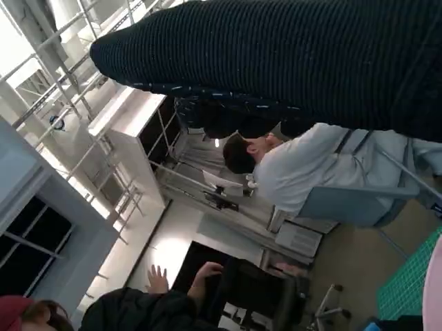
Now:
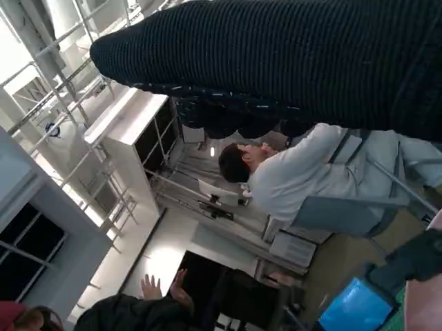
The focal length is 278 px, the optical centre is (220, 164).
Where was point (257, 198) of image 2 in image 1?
[263, 189]
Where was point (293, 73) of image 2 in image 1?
on the gripper
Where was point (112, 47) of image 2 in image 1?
on the gripper
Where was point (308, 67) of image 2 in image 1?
on the gripper
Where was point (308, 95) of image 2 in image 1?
on the gripper
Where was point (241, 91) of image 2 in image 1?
on the gripper
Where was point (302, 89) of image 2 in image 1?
on the gripper
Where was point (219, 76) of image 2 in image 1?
on the gripper
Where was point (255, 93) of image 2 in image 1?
on the gripper
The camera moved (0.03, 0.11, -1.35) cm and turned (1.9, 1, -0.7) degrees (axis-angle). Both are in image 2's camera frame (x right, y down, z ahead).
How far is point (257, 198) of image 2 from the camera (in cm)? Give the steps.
In image 1: (263, 189)
Lens distortion: small
Without the rotation = (263, 189) rotated by (-1.9, -1, 0.7) degrees = (258, 199)
Shift in x = 258 − 257 = 1 px, too small to triangulate
Estimated depth ≈ 114.6 cm
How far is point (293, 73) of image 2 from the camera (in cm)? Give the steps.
In image 1: it moves with the camera, so can't triangulate
Estimated depth ≈ 6.2 cm
